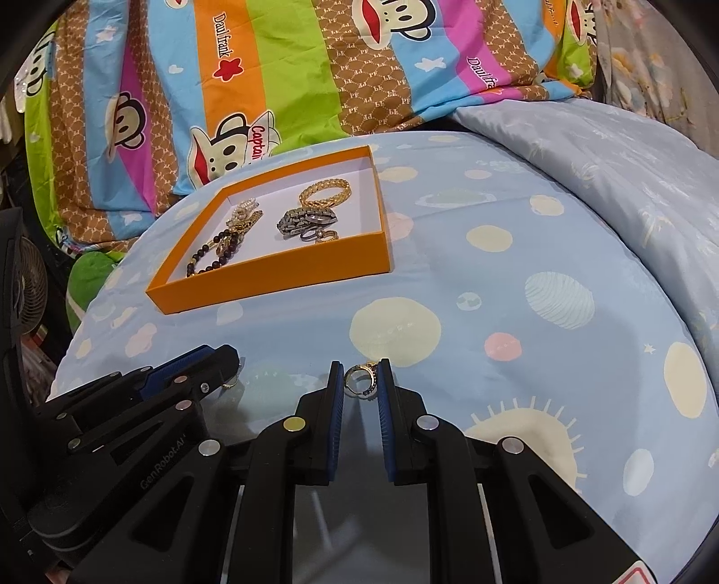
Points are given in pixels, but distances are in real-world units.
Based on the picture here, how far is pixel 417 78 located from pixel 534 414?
574mm

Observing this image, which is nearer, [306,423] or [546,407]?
[306,423]

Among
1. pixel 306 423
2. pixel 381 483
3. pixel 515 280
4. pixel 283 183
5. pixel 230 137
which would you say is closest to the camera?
pixel 306 423

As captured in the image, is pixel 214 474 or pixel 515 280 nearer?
pixel 214 474

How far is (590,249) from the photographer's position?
0.512 feet

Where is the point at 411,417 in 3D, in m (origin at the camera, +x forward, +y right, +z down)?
(0.081, 0.016, 0.036)

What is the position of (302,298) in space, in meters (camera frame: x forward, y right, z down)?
(0.181, -0.039, -0.003)

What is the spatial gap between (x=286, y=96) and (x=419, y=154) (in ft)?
1.05

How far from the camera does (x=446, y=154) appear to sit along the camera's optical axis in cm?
31.8

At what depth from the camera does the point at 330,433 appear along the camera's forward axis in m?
0.07

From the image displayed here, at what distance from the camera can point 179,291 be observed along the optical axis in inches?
7.36

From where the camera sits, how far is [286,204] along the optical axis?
296mm

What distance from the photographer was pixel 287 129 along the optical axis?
0.46 m

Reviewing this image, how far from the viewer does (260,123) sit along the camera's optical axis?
1.457 feet

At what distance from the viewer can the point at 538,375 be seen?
4.41 inches

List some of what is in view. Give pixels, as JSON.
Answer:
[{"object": "gold ring", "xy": [360, 378]}]

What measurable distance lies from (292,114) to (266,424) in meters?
0.54

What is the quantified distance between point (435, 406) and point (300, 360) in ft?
0.25
